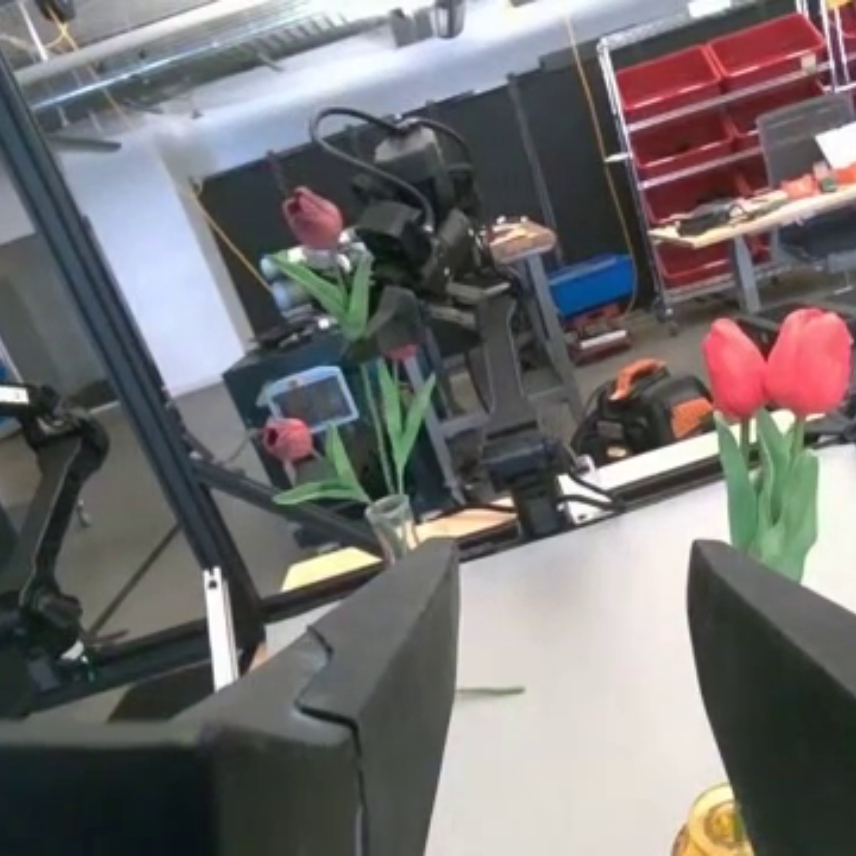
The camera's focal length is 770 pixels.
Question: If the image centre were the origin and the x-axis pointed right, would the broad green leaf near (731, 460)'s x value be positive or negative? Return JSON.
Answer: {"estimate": "positive"}

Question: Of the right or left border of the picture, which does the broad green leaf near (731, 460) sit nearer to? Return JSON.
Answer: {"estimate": "right"}

